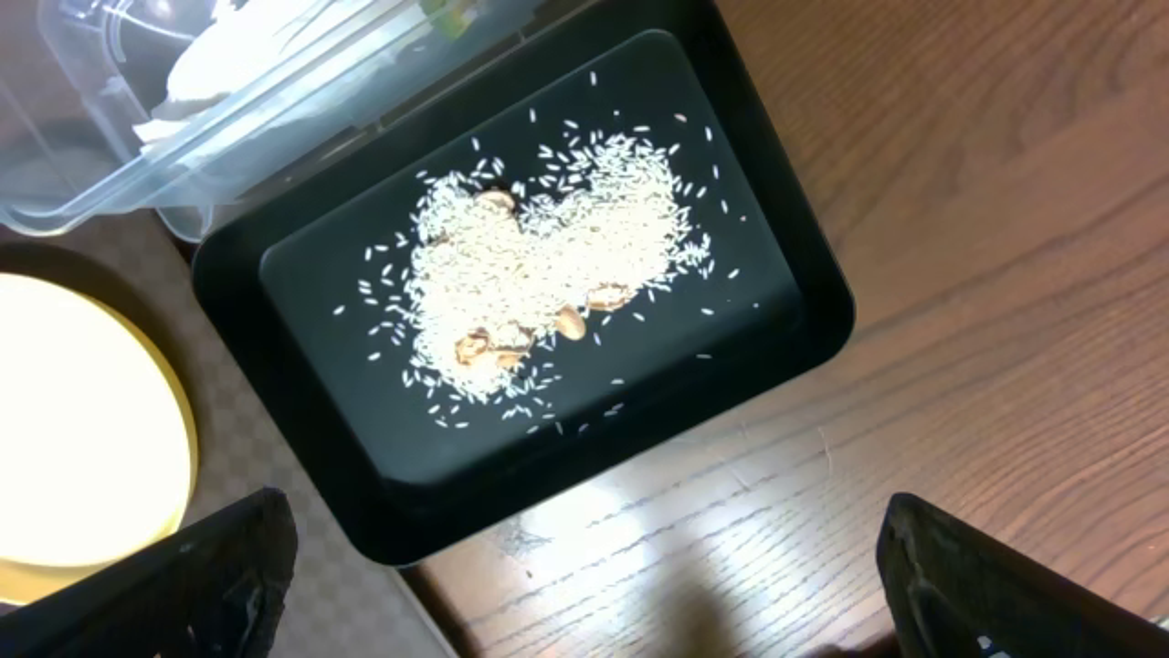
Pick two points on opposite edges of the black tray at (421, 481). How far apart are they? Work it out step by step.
Physical span ≈ 20.2 cm
Edges: (433, 104), (613, 465)
Span in pixels = √((613 − 433)² + (465 − 104)²) = 403 px
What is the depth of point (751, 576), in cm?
33.7
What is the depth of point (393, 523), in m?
0.325
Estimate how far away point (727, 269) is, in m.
0.304
